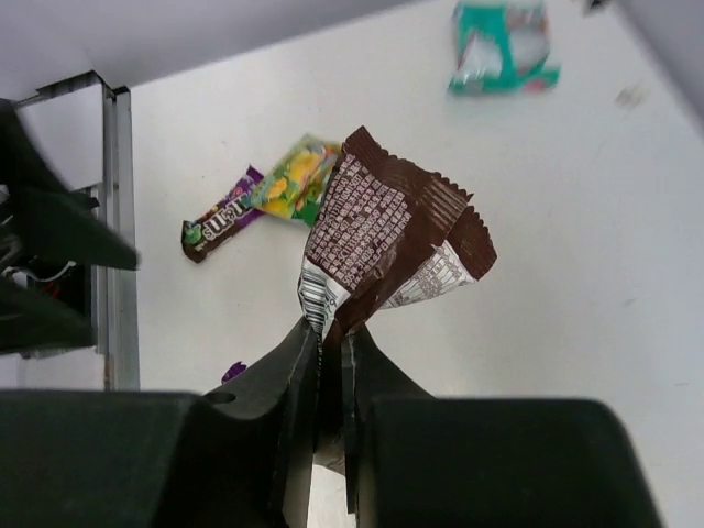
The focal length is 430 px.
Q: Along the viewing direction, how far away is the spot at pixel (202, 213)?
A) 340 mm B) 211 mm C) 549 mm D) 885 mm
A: C
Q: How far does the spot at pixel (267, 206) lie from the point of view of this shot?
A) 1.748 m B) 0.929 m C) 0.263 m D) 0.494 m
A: D
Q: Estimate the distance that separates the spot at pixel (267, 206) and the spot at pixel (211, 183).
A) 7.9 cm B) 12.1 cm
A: B
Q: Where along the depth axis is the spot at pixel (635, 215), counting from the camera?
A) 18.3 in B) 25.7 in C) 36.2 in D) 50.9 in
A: A
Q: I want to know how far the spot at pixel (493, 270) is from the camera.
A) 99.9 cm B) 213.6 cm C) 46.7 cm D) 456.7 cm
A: C
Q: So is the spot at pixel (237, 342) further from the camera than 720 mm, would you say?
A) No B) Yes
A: A
